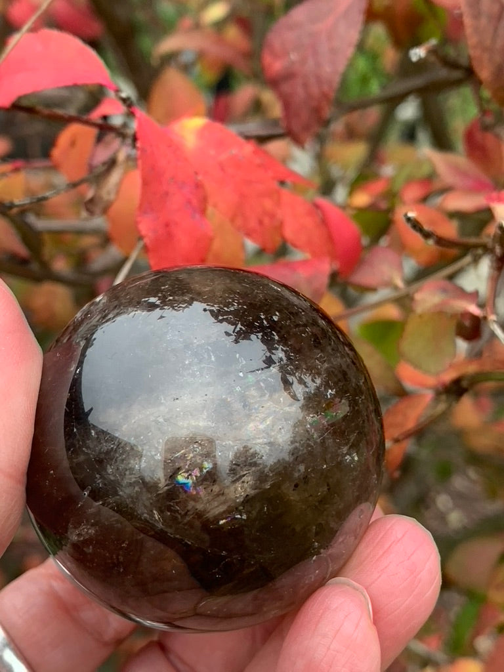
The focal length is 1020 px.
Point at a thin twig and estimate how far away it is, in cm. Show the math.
Location: (410, 287)
Opposite edges: (335, 321), (480, 255)
Size in pixels = √((480 − 335)² + (321 − 255)²) = 159 px
Physical size ≈ 3.7 cm
Depth = focal length × physical size ÷ size in pixels = 1020 × 3.7 ÷ 159 = 23.7 cm
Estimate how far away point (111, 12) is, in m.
0.35
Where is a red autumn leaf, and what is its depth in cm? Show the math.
Location: (169, 199)
Opposite edges: (138, 109), (184, 262)
Size in pixels = √((184 − 138)² + (262 − 109)²) = 160 px
Physical size ≈ 3.3 cm
Depth = focal length × physical size ÷ size in pixels = 1020 × 3.3 ÷ 160 = 21.0 cm
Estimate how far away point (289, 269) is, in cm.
22.7
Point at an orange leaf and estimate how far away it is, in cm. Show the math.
Location: (203, 47)
Opposite edges: (163, 39), (247, 58)
Size in pixels = √((247 − 163)² + (58 − 39)²) = 86 px
Physical size ≈ 3.0 cm
Depth = focal length × physical size ÷ size in pixels = 1020 × 3.0 ÷ 86 = 35.6 cm
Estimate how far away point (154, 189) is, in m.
0.21
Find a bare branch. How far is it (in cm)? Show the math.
Location: (71, 119)
Opposite edges: (10, 105), (132, 132)
Size in pixels = √((132 − 10)² + (132 − 105)²) = 125 px
Physical size ≈ 2.7 cm
Depth = focal length × physical size ÷ size in pixels = 1020 × 2.7 ÷ 125 = 22.0 cm
